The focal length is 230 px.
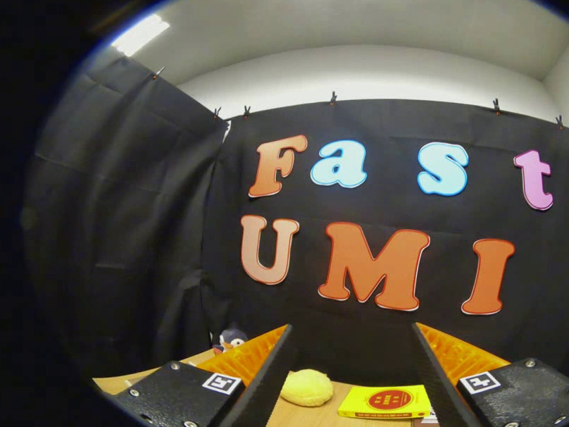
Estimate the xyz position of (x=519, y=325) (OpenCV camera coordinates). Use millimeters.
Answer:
(769, 449, 382)

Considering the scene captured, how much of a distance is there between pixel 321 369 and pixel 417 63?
2022mm

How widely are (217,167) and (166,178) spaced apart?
34.6 centimetres

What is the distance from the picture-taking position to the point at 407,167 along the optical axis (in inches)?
29.48

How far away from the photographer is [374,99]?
92.2 centimetres

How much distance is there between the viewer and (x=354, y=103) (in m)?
0.970

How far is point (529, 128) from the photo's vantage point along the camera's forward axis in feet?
1.624

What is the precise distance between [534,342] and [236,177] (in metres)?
1.646

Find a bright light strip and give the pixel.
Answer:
(138, 35)

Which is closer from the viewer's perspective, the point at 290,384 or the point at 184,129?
the point at 290,384

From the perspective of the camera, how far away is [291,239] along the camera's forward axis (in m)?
0.937

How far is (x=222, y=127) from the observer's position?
1485 mm

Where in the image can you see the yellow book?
[385,402]

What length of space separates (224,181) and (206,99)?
1.291 meters

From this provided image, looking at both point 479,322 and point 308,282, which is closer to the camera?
point 479,322

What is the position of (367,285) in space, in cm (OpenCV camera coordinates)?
(27.9, 28.8, 72.5)

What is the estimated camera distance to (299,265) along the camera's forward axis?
89.3 centimetres

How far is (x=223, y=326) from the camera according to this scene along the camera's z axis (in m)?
1.091

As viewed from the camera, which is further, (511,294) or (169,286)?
(169,286)
